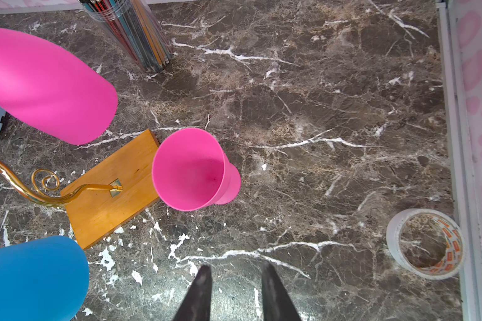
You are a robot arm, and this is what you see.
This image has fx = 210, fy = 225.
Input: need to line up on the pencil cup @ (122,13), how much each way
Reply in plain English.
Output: Slide 16.8 cm left and 12.8 cm up.
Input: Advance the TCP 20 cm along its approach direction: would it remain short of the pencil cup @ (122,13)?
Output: Yes.
